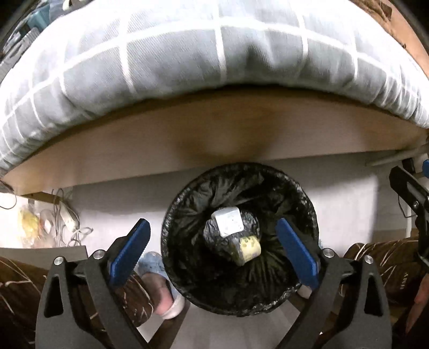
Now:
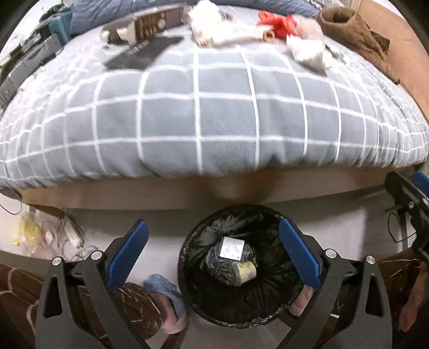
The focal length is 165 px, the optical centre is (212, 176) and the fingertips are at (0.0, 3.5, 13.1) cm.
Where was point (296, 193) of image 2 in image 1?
[300, 148]
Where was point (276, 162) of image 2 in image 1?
[258, 63]
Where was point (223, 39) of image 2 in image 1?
out of view
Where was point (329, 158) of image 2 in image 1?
[345, 74]
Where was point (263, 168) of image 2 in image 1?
[238, 82]
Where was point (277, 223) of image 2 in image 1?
[280, 185]
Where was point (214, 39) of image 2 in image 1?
out of view
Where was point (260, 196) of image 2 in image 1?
[257, 151]
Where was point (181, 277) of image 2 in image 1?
[165, 255]
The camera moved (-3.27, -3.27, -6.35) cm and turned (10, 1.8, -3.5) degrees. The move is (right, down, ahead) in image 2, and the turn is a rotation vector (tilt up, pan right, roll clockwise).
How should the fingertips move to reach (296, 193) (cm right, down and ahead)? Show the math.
Match in image 1: (300, 148)
Lens distortion: too large to triangulate
Depth ≈ 30.9 cm
Right of the camera ≈ 17.2 cm
Down from the camera ≈ 3.4 cm
Offset = (right, down, depth) - fingertips = (17.2, 3.4, 30.9) - (0.0, 3.5, 13.1) = (17.2, -0.1, 17.8) cm
Between the fingers? no
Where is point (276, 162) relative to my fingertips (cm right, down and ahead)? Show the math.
Match in image 1: (258, 63)
Lens distortion: too large to triangulate
Depth ≈ 14.3 cm
Right of the camera ≈ 5.8 cm
Down from the camera ≈ -1.3 cm
Offset = (right, down, depth) - fingertips = (5.8, -1.3, 14.3) - (0.0, 3.5, 13.1) = (5.8, -4.8, 1.2) cm
Between the fingers? no
